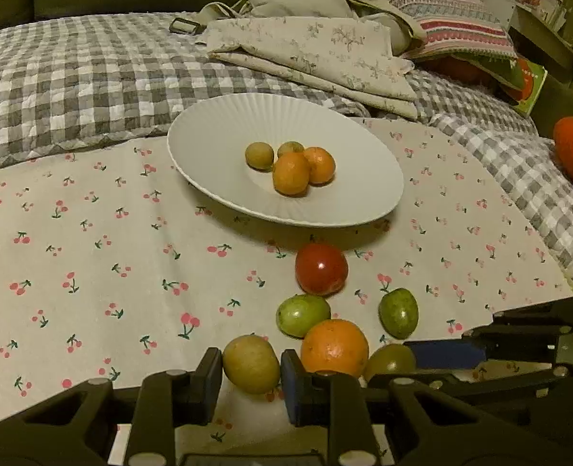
range to the point at (x=149, y=142): 33 cm.
the point at (x=515, y=109) observed depth: 69 cm.
distance from camera to the point at (x=292, y=186): 30 cm.
estimated depth of the point at (x=52, y=71): 30 cm.
the point at (x=147, y=367) compared to the point at (x=400, y=79), nearer: The point at (x=147, y=367).
the point at (x=364, y=296) camera distance: 26 cm.
direct distance the point at (x=147, y=367)–the point at (x=515, y=109): 90 cm.
